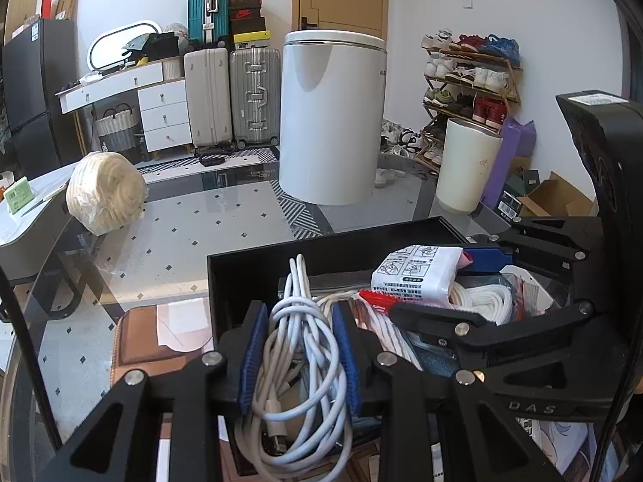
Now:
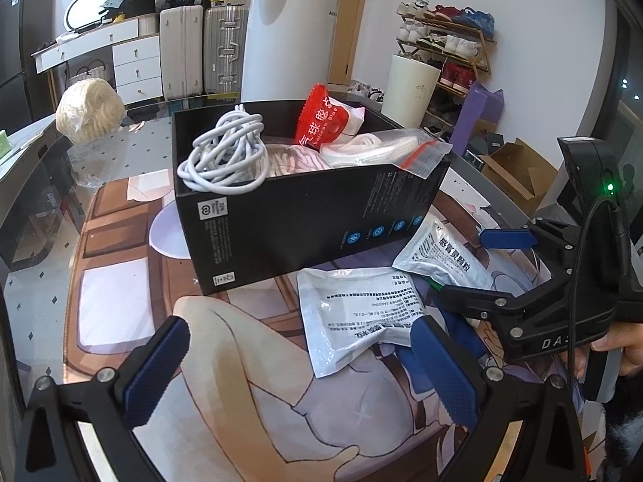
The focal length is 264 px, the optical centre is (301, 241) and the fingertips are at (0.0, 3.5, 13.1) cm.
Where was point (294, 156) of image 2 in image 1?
[363, 309]
